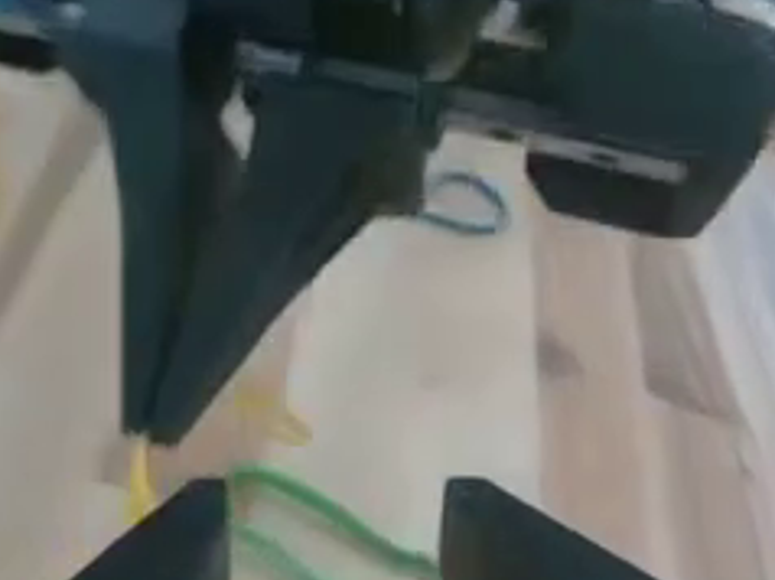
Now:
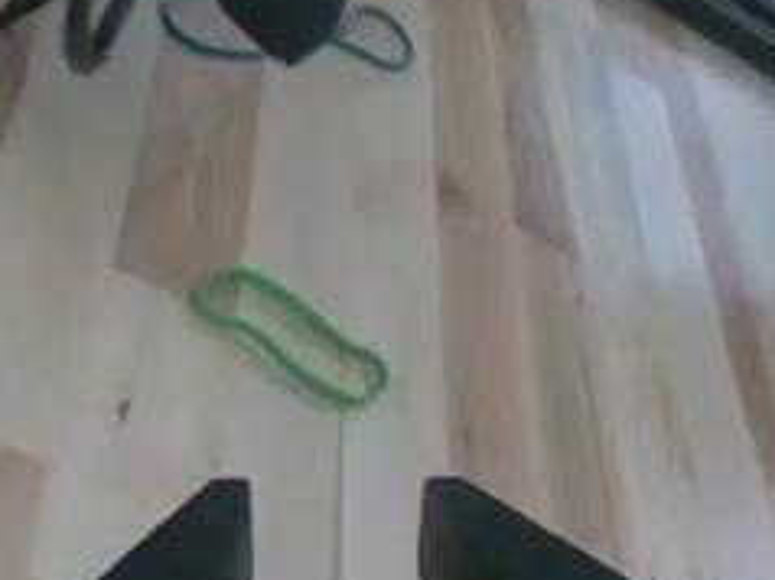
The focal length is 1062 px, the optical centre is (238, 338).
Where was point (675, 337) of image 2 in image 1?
out of view
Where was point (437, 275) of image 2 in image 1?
[534, 457]
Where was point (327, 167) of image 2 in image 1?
[388, 345]
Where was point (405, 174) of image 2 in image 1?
[493, 344]
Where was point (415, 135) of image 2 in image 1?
[508, 300]
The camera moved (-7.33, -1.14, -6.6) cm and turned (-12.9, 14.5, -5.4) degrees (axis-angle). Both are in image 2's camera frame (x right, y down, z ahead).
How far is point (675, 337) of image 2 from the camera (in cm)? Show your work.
In image 1: out of view, so can't triangulate
Depth by eye ~ 49.5 cm
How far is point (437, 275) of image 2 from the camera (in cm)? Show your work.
In image 1: (534, 457)
Lens distortion: small
Corrected for the turn = (534, 457) rotated by (12.9, -14.5, 5.4) degrees = (256, 230)
Parallax in x = 256 - 437 = -181 px
Pixels from centre = 256 - 238 = 18 px
Depth = (focal length * move right - pixels from centre * move ahead) / parallax = (1062 * (-7.33) - 18 * (-6.6)) / (-181) = (-7784.46 - (-118.8)) / (-181) = -7665.66 / (-181) = 42.4 cm
